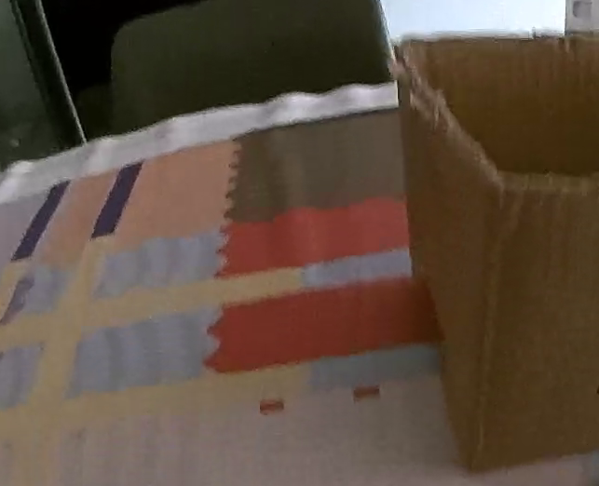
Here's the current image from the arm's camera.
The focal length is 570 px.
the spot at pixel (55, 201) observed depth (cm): 55.3
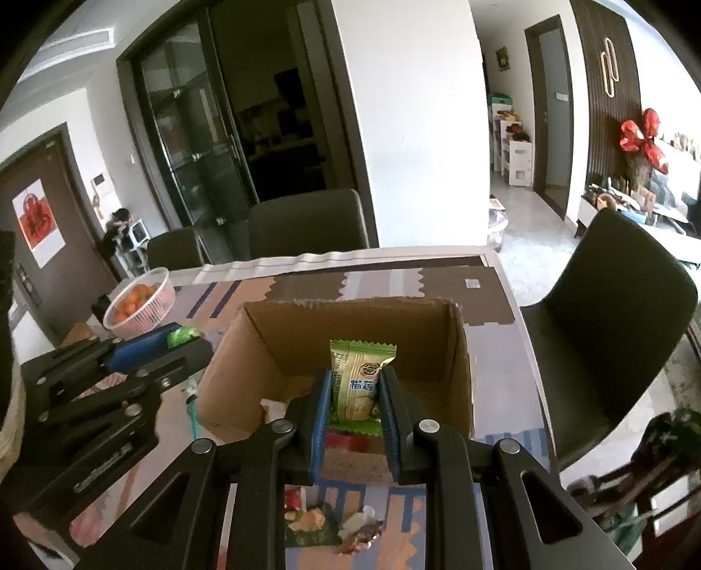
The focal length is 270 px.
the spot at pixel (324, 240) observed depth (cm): 73.4
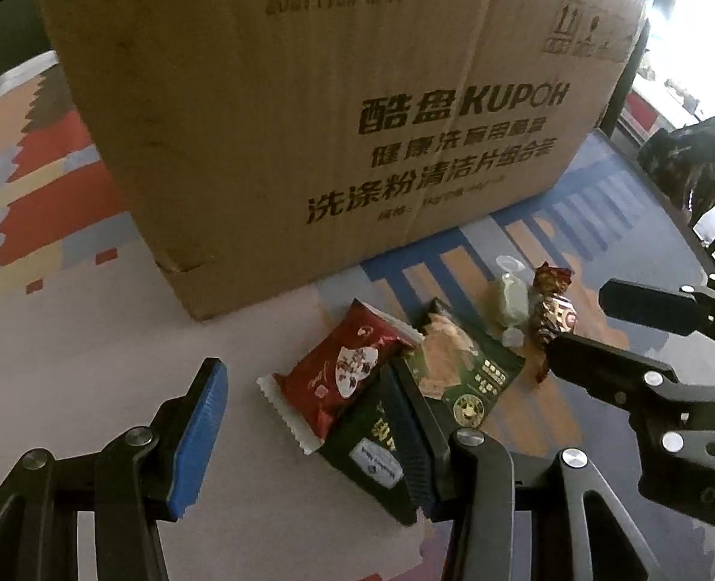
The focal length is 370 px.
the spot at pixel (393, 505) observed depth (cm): 12.2
